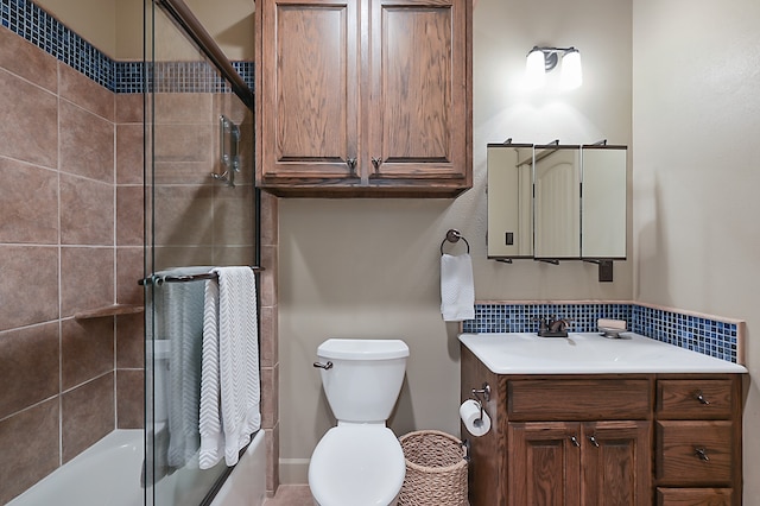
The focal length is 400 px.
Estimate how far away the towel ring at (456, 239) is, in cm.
204.9
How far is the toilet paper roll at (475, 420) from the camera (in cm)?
157.3
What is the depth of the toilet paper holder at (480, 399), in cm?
162.4
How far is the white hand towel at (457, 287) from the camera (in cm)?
200.2
